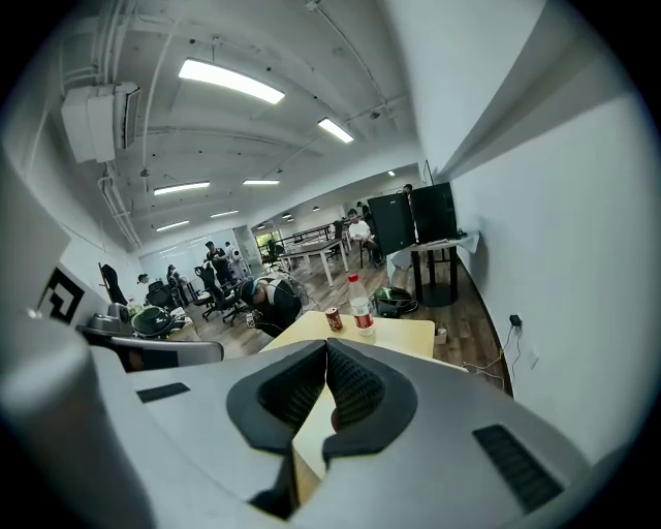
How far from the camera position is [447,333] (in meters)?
1.09

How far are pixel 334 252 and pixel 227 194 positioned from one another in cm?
476.1

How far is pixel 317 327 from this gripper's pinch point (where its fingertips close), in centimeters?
60.2

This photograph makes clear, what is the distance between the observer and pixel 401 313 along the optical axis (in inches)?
60.93

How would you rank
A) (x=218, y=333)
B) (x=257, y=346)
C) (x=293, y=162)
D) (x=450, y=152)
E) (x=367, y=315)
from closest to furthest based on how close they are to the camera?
1. (x=367, y=315)
2. (x=450, y=152)
3. (x=257, y=346)
4. (x=218, y=333)
5. (x=293, y=162)

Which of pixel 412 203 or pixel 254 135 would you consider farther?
pixel 254 135

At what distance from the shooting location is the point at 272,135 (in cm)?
277.6

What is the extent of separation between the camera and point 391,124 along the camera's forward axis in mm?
2953

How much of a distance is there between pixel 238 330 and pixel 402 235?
258.2 centimetres

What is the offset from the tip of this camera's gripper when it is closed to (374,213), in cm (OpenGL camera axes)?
(34.6, 40.9, -100.0)

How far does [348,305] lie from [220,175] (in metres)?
5.04

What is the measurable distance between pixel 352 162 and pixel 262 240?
3.93 meters

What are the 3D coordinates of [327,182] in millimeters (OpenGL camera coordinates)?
(-24, 2517, -4663)

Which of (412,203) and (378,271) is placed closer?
(412,203)

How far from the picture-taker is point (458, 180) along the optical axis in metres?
1.49

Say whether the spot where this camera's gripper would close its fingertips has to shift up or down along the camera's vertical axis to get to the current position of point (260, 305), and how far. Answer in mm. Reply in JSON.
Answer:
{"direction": "down", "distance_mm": 358}

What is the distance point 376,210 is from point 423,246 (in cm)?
52.9

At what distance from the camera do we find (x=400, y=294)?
1584 millimetres

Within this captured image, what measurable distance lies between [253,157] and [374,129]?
3.31 m

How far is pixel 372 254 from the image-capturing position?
3016 millimetres

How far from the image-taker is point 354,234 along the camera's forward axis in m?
3.12

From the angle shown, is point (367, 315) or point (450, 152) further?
point (450, 152)

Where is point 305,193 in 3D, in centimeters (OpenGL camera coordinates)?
(-82.5, 237.7, -520.3)

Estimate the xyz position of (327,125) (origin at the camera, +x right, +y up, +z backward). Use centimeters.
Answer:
(-1.3, 235.1, -220.1)

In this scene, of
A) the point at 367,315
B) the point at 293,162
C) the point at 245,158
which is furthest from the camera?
the point at 293,162

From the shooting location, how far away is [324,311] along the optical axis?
208.4cm

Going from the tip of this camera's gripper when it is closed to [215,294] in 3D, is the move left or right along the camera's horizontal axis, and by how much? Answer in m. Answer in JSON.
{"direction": "left", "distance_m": 1.858}
